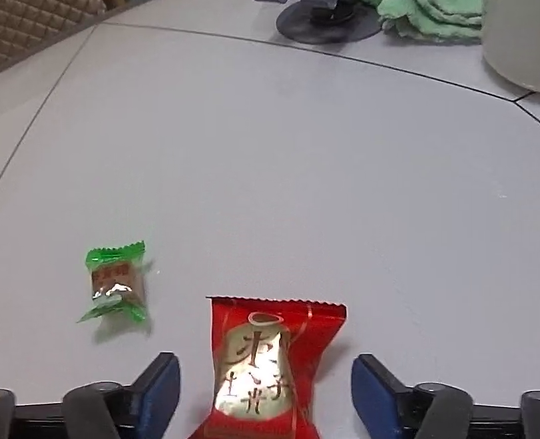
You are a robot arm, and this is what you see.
**distance the spot at (270,431) and the red packet located at (260,391)
In cm, please. Answer in a sentence.**
The red packet located at (260,391) lies at a distance from the spot at (270,431) of about 1.4 cm.

**How far does the red packet located at (260,391) lie from the point of view of this shot, in cm? Answer in a sentence.**
Seen from the camera, the red packet located at (260,391) lies at a depth of 15.9 cm.

**In this picture, how far from the camera is the spot at (304,376), in cm? Answer in a sentence.**
The picture puts the spot at (304,376) at a depth of 17.0 cm.

**In three-dimensional space, how far apart are the spot at (182,94) and the spot at (314,140), in cm? Answer in a sentence.**
Between the spot at (182,94) and the spot at (314,140), the distance is 11.2 cm.

**Quick one: depth of the spot at (433,263), in cm? Answer in a sentence.**
Judging by eye, the spot at (433,263) is 21.3 cm from the camera.

**distance from the spot at (284,230) to the spot at (186,92), in cm? Answer in a sentence.**
Measured in 3D, the distance from the spot at (284,230) to the spot at (186,92) is 14.9 cm.

**depth check: the spot at (182,94) vs the spot at (314,140), which is farther
Answer in a sentence.**
As for the spot at (182,94) and the spot at (314,140), the farther away is the spot at (182,94).

**What's the depth of the spot at (186,92) in this frame, in cm? Answer in a sentence.**
The range from the camera to the spot at (186,92) is 33.6 cm.

